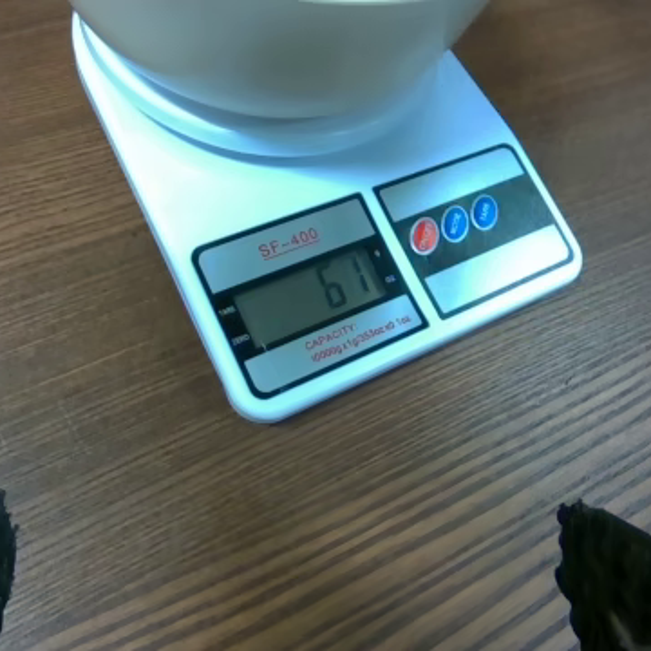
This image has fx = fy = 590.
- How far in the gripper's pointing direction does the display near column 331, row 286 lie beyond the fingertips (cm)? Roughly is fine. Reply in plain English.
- The fingertips would draw even with the display near column 331, row 286 after a forward move of 12 cm.
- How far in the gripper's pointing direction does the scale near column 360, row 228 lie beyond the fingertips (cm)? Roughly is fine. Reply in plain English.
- The fingertips would draw even with the scale near column 360, row 228 after a forward move of 14 cm.
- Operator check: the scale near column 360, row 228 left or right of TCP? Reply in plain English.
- To center on the scale near column 360, row 228, the arm must translate right.
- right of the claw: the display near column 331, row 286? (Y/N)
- Y
